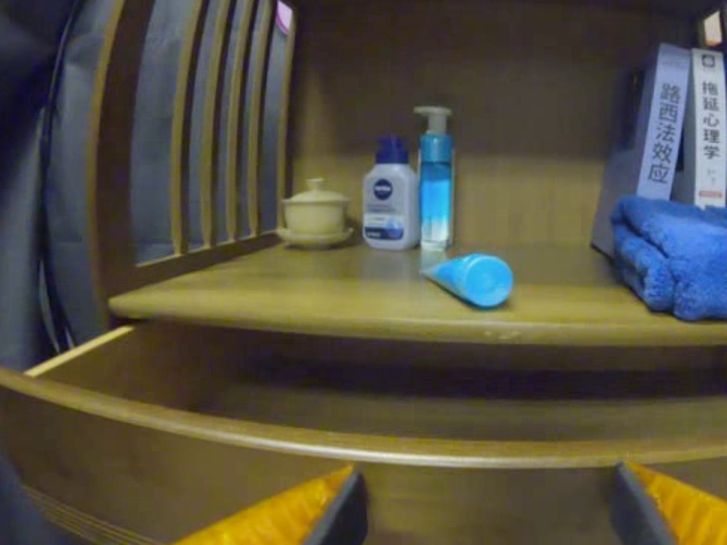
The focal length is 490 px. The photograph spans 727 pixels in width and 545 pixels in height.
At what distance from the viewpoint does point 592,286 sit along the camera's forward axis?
335 mm

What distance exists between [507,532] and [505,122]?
1.800 ft

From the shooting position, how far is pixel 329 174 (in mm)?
640

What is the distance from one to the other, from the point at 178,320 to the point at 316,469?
20.1 centimetres

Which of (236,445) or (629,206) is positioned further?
(629,206)

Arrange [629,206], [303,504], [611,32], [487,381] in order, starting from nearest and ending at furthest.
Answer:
[303,504] < [629,206] < [487,381] < [611,32]

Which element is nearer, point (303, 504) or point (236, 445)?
point (303, 504)

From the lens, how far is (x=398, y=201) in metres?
0.528

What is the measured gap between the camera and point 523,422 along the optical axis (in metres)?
0.346

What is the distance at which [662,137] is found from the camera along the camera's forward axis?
37.5 cm

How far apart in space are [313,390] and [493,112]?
43.1 cm

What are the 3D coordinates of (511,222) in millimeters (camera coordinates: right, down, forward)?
(183, -73, 587)

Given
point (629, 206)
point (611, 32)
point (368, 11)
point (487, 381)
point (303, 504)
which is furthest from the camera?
point (368, 11)

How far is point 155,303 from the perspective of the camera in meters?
0.326

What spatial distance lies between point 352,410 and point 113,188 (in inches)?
10.91

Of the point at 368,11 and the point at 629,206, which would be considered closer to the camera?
the point at 629,206

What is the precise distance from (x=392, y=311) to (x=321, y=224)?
0.936ft

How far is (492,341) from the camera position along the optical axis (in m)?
0.258

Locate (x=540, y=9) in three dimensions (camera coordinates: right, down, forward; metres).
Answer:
(0.203, -0.403, 0.525)

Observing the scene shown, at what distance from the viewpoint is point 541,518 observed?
0.447ft

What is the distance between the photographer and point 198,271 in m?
0.441

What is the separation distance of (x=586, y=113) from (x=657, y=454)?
54.1 cm

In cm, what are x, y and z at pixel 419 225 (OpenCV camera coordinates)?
(6.2, -6.1, 54.8)
